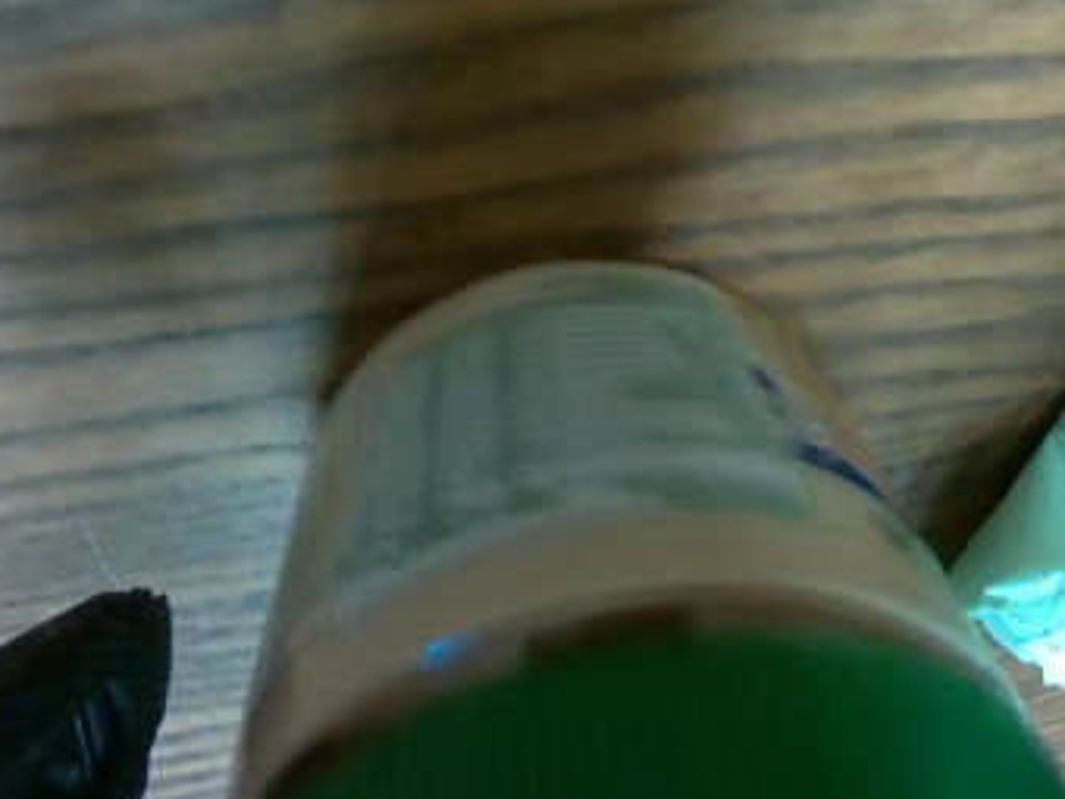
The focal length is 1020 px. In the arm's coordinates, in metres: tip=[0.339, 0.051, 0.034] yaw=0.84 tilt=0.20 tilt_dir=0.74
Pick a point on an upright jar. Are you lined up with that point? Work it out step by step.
Upright jar: pixel (574, 499)
Spot straight below the gripper: (600, 420)
Error right in the image ≈ -0.007 m
Error up in the image ≈ 0.023 m (measured parallel to the ground, though from here the point appears below the landing spot)
Image right, in the arm's axes = (cos(yaw), sin(yaw)) = (cos(0.84), sin(0.84)) = (0.667, 0.745)
Image up, in the arm's axes = (-sin(yaw), cos(yaw)) = (-0.745, 0.667)
Move = error right · image right + error up · image up = -0.007 · (0.667, 0.745) + 0.023 · (-0.745, 0.667) = (-0.022, 0.010) m
Target = tip + move = (0.339, 0.051) + (-0.022, 0.010) = (0.317, 0.061) m
Distance to move = √((-0.022)² + 0.010²) = 0.024 m
Lined up (within 0.02 m)? 0.024 ≥ 0.02, so no
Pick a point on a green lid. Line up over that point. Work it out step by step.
Green lid: pixel (640, 769)
Spot straight below the gripper: (600, 420)
Error right in the image ≈ -0.007 m (measured parallel to the ground, though from here the point appears right of the landing spot)
Error up in the image ≈ 0.022 m (measured parallel to the ground, though from here the point appears below the landing spot)
Image right, in the arm's axes = (cos(yaw), sin(yaw)) = (cos(0.84), sin(0.84)) = (0.667, 0.745)
Image up, in the arm's axes = (-sin(yaw), cos(yaw)) = (-0.745, 0.667)
Move = error right · image right + error up · image up = -0.007 · (0.667, 0.745) + 0.022 · (-0.745, 0.667) = (-0.021, 0.009) m
Target = tip + move = (0.339, 0.051) + (-0.021, 0.009) = (0.318, 0.060) m
Distance to move = √((-0.021)² + 0.009²) = 0.023 m
Lined up to begin with (within 0.02 m)? 0.023 ≥ 0.02, so no
